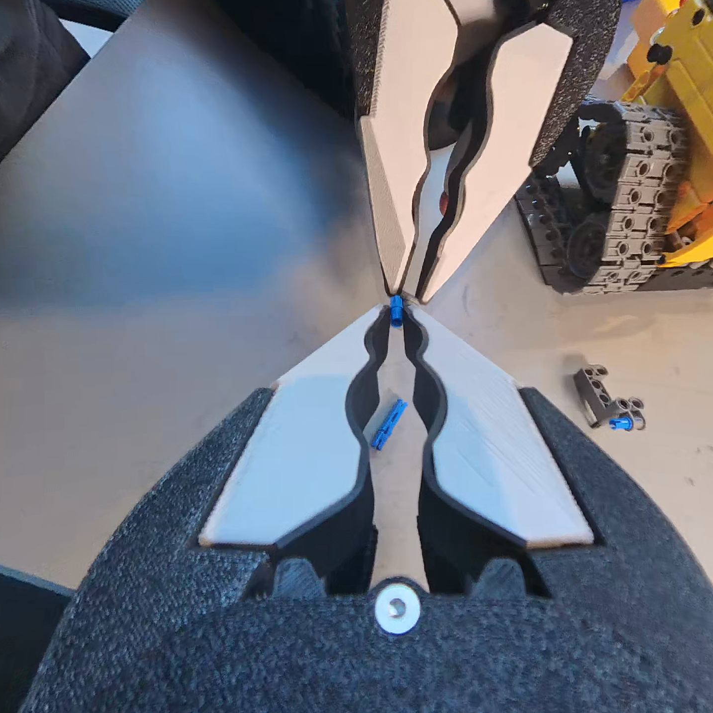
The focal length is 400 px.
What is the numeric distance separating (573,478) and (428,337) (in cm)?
5.5

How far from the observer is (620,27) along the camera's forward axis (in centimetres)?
35.3

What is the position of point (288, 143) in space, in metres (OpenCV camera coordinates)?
(-0.034, -0.116, 0.222)

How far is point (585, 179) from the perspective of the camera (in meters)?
0.20

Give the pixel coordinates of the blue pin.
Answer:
[395,308]

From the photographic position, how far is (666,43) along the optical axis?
166 millimetres

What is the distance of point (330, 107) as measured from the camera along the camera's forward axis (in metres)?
0.24

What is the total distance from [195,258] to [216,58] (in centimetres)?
13.4

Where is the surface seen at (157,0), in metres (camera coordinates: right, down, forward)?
(-0.111, -0.205, 0.242)

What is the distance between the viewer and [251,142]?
0.712 feet

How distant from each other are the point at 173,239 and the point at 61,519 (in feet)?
0.38

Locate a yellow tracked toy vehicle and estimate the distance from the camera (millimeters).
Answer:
(700,140), 164 millimeters

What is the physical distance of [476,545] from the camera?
2.65 inches

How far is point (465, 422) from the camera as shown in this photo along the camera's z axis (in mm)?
84

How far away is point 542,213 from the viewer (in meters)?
0.23
